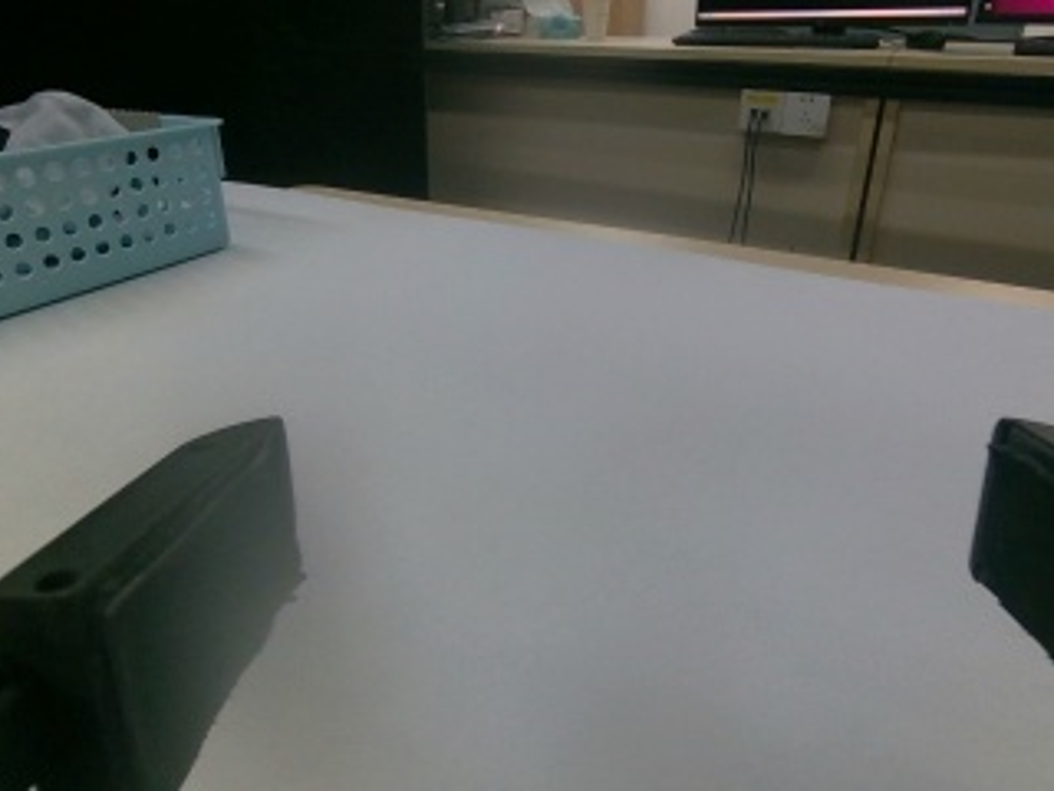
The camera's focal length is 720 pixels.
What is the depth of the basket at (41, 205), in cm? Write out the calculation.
True span ≈ 8.0 cm
Edges: (29, 150), (57, 299)
Span in pixels = √((57 - 29)² + (299 - 150)²) = 152 px
Depth = focal length · true span / span in pixels = 720 · 8.0 / 152 = 37.9 cm
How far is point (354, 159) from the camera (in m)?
1.338
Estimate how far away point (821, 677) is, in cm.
18.0
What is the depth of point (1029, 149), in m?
1.274
